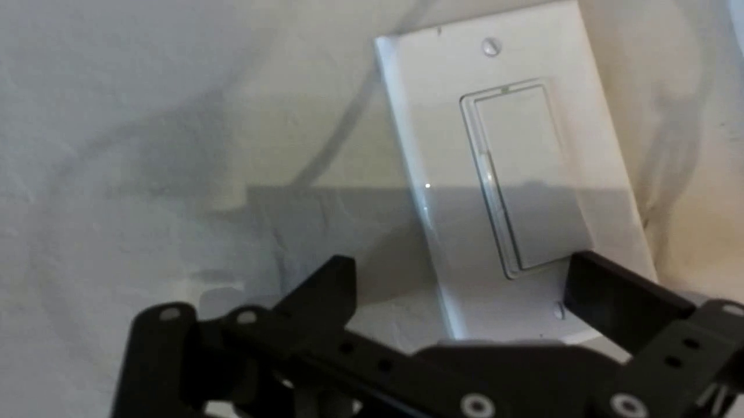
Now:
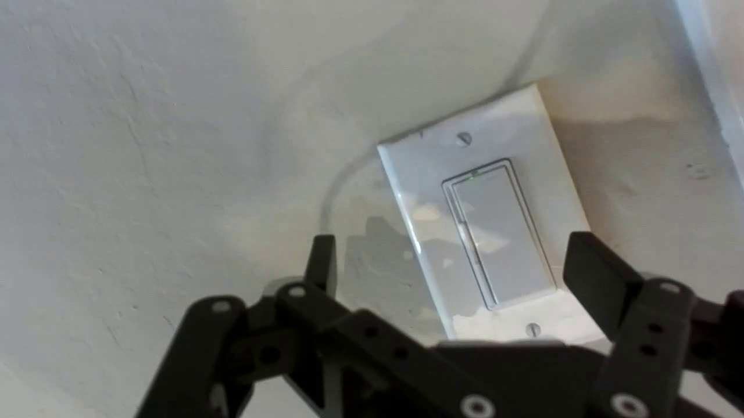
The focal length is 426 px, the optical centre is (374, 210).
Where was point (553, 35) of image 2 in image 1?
out of view
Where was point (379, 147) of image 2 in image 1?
[378, 41]
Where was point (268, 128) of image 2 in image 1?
out of view
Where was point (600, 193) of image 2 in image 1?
[637, 141]
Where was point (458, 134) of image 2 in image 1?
[487, 39]
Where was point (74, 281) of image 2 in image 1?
out of view
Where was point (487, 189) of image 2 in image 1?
[519, 112]
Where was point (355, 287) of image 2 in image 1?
[318, 238]
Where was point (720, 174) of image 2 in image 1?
out of view
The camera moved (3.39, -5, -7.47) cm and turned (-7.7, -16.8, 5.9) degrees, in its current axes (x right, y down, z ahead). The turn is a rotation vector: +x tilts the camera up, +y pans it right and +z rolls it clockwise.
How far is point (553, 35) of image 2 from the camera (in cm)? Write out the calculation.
In image 1: out of view, so can't triangulate
Depth: about 19.5 cm
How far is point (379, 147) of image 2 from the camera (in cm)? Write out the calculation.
In image 1: (378, 41)
Lens distortion: small
Without the rotation = (378, 41) rotated by (7.7, 16.8, -5.9) degrees = (489, -45)
Disparity in y = -45 - 147 = -192 px
Pixels from centre = -45 - 210 = -255 px
Depth = (focal length * move down - pixels from centre * move ahead) / disparity = (426 * (-5) - (-255) * (-7.47)) / (-192) = (-2130 - 1904.85) / (-192) = -4034.85 / (-192) = 21.0 cm
